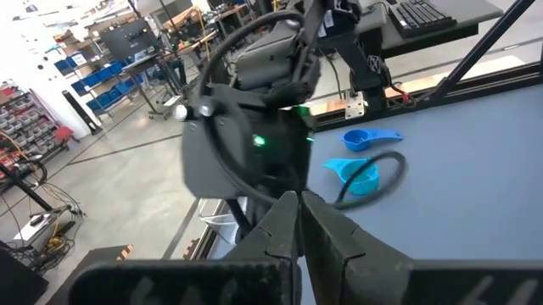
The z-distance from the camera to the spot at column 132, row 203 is 2.70 m.
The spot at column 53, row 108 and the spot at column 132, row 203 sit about 3.55 m from each other.
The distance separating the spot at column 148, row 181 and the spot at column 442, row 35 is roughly 2.92 m.
